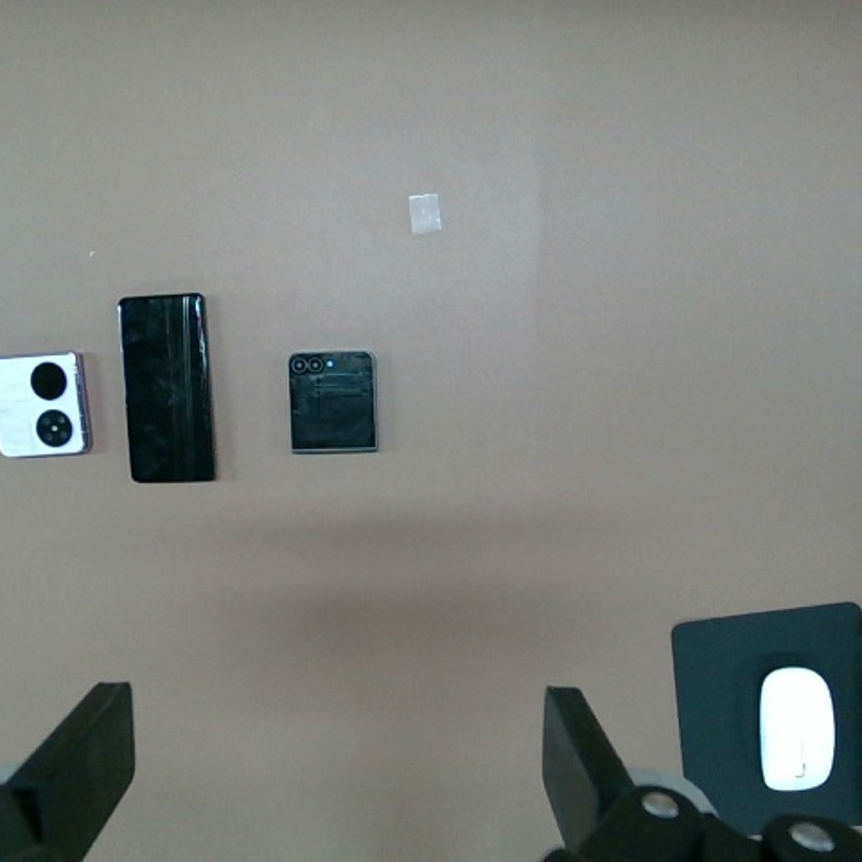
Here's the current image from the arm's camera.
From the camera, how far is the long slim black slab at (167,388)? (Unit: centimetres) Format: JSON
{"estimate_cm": 58.2}
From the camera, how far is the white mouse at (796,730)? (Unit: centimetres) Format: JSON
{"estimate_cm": 58.6}
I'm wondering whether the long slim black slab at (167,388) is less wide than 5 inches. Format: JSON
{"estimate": true}
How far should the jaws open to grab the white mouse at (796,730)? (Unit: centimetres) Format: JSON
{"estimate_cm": 6.0}
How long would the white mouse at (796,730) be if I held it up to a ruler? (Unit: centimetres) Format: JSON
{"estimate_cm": 10.7}
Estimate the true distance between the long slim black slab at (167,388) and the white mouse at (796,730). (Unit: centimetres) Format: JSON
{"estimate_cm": 60.5}
